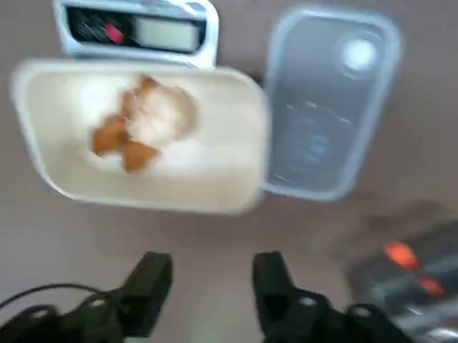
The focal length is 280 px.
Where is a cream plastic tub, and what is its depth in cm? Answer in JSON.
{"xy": [212, 171], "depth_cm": 28.0}
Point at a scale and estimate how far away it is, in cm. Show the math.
Position in the image: (174, 31)
Endpoints: (59, 33), (218, 33)
Size in the image = 218 - 59 = 159 px
Actual size ≈ 15.4 cm
Depth = focal length × actual size / size in the image = 280 × 15.4 / 159 = 27.1 cm
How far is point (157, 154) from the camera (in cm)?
27.9
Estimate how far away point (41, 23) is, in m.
0.278
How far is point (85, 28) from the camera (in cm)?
25.8
